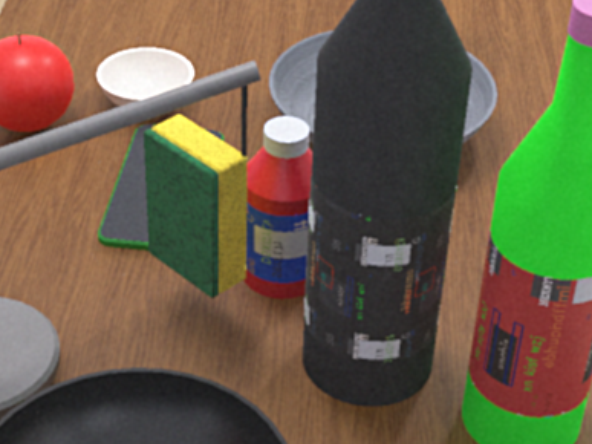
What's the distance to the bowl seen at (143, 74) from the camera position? 113.9 centimetres.
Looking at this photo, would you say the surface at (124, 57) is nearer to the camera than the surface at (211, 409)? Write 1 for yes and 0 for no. 0
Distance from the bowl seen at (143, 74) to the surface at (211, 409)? 42.7 centimetres.
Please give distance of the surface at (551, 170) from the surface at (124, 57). 52.9 centimetres.
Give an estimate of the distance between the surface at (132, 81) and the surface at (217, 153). 33.5 centimetres.
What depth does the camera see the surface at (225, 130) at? 109.2 centimetres.
